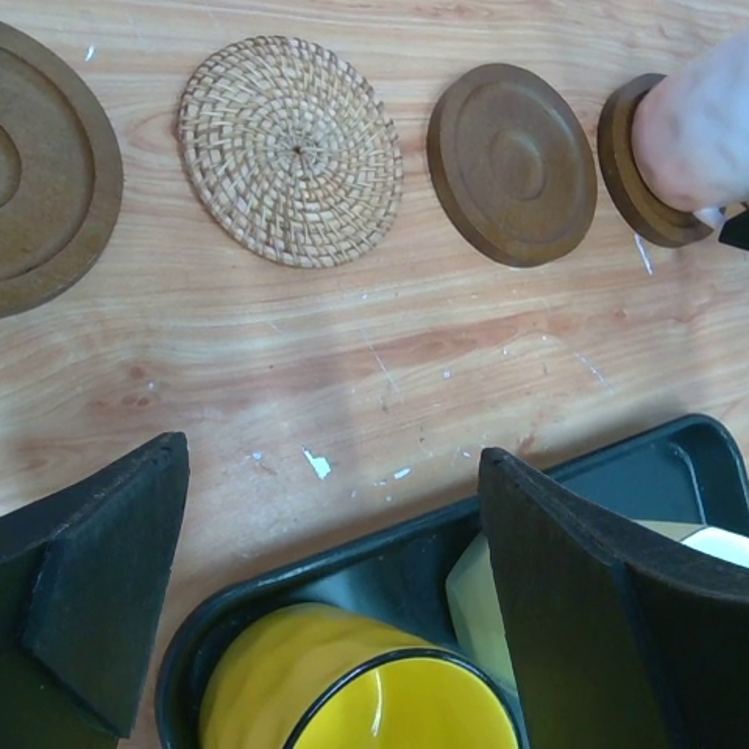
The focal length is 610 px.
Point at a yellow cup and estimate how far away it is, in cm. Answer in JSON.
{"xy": [315, 678], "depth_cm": 17.4}
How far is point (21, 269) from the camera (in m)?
0.212
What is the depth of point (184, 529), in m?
0.235
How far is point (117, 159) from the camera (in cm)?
23.0
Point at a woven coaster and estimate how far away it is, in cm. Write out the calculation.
Location: (287, 139)
Edges: (228, 47), (353, 258)
Apparent span = √((353 - 228)² + (258 - 47)²) = 245 px
Real span ≈ 10.6 cm
Depth = focal length × real span / apparent span = 610 × 10.6 / 245 = 26.4 cm
